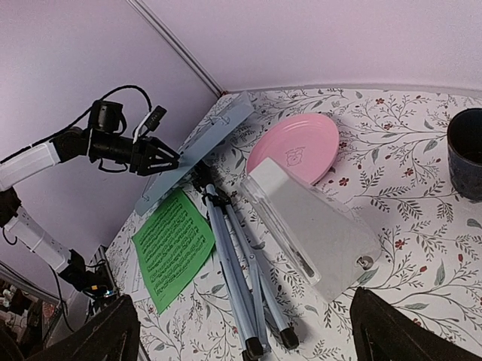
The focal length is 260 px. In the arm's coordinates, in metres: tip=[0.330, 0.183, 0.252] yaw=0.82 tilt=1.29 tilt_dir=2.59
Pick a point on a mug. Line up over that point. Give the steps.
Mug: at (464, 131)
Spot straight below the gripper: (361, 343)
Offset right in the image ≈ 0.220 m
Offset up in the image ≈ 0.178 m
Image right, in the arm's axes = (cos(yaw), sin(yaw)) = (cos(0.82), sin(0.82)) = (0.682, 0.731)
Image up, in the arm's axes = (-sin(yaw), cos(yaw)) = (-0.731, 0.682)
Move = offset right × image right + offset up × image up = 0.220 × (0.682, 0.731) + 0.178 × (-0.731, 0.682) = (0.020, 0.282) m
New position = tip + move = (0.330, 0.183) + (0.020, 0.282) = (0.350, 0.465) m
Length of the move = √(0.020² + 0.282²) = 0.283 m
Already lined up (within 0.02 m)? 0.283 ≥ 0.02, so no
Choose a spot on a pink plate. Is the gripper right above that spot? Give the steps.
Pink plate: at (302, 143)
Spot straight below the gripper: (361, 343)
Offset right in the image ≈ -0.012 m
Offset up in the image ≈ 0.370 m
Image right, in the arm's axes = (cos(yaw), sin(yaw)) = (cos(0.82), sin(0.82)) = (0.682, 0.731)
Image up, in the arm's axes = (-sin(yaw), cos(yaw)) = (-0.731, 0.682)
Move = offset right × image right + offset up × image up = -0.012 × (0.682, 0.731) + 0.370 × (-0.731, 0.682) = (-0.279, 0.244) m
New position = tip + move = (0.330, 0.183) + (-0.279, 0.244) = (0.051, 0.427) m
Length of the move = √((-0.279)² + 0.244²) = 0.371 m
Lined up (within 0.02 m)? 0.371 ≥ 0.02, so no
